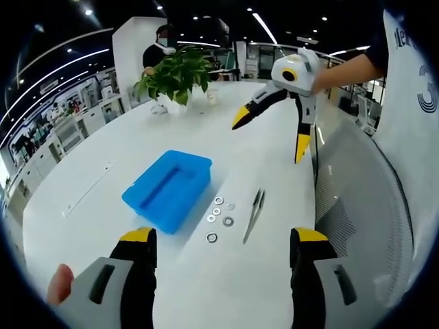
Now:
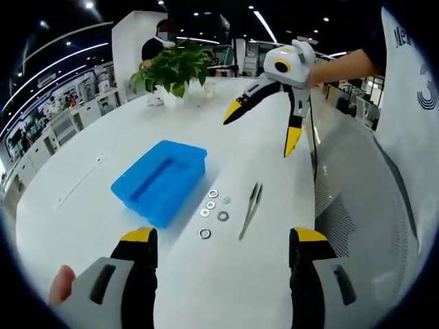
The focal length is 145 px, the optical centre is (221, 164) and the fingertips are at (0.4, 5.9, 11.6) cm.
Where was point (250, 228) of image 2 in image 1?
[253, 232]
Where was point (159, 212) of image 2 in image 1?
[168, 218]
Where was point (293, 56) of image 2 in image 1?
[299, 65]
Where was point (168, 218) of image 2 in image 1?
[176, 224]
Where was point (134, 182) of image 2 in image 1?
[143, 191]
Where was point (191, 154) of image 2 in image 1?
[196, 163]
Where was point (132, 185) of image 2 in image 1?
[142, 194]
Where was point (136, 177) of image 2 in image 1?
[146, 186]
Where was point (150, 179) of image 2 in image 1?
[158, 188]
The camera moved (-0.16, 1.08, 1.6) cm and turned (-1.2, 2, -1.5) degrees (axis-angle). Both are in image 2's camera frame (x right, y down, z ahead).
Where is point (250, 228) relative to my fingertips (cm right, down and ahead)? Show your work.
In image 1: (253, 232)
Lens distortion: small
Without the rotation = (253, 232) rotated by (1.2, -2, 1.5) degrees = (246, 229)
Parallax in x = 246 - 250 = -4 px, too small to triangulate
Estimated depth: about 21.2 cm
Right of the camera: about 4.5 cm
Down from the camera: about 10.2 cm
From the fingertips = (right, down, depth) - fingertips = (4.5, 10.2, 21.2) - (0.4, 5.9, 11.6) = (4.1, 4.3, 9.6) cm
Would closing now pinch that exact spot? no
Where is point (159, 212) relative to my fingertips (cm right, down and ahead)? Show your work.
In image 1: (168, 218)
Lens distortion: small
Without the rotation = (168, 218) rotated by (1.2, -2, 1.5) degrees = (161, 214)
Parallax in x = 161 - 159 = 2 px, too small to triangulate
Estimated depth: about 18.1 cm
Right of the camera: about -8.7 cm
Down from the camera: about 6.6 cm
From the fingertips = (right, down, depth) - fingertips = (-8.7, 6.6, 18.1) - (0.4, 5.9, 11.6) = (-9.1, 0.7, 6.5) cm
Would closing now pinch that exact spot? no
